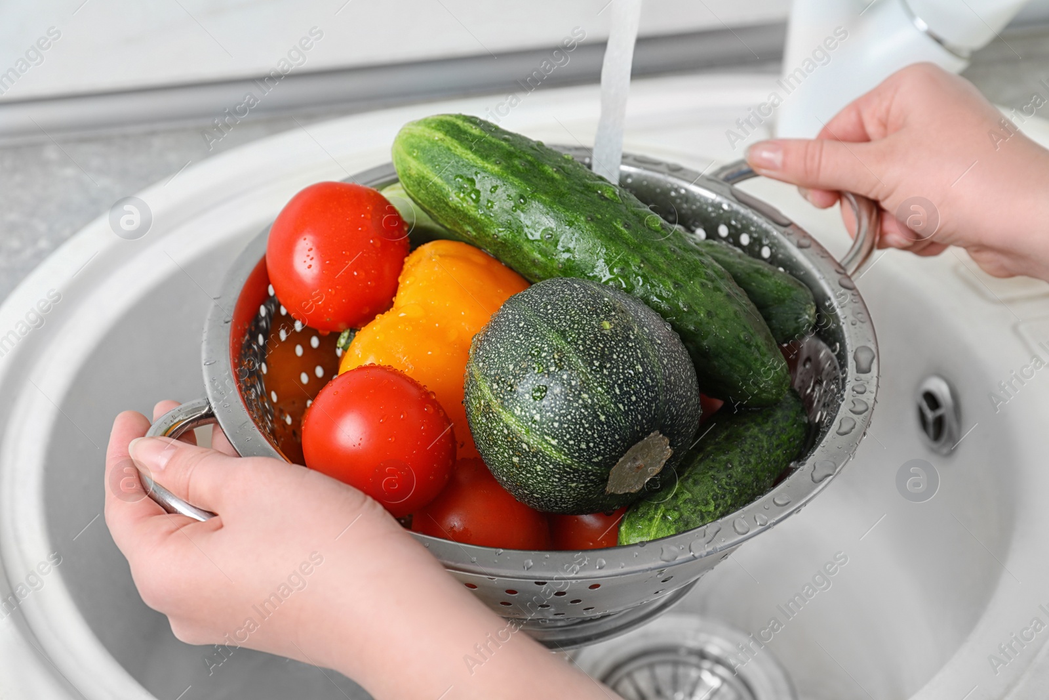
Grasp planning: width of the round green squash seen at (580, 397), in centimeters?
8.4 cm

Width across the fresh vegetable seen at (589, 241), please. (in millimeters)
41 mm

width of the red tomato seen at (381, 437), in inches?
2.2 in

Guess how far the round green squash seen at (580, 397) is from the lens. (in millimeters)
390 mm

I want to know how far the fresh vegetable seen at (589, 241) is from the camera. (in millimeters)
449 mm

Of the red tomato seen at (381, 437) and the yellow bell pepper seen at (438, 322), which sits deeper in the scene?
the yellow bell pepper

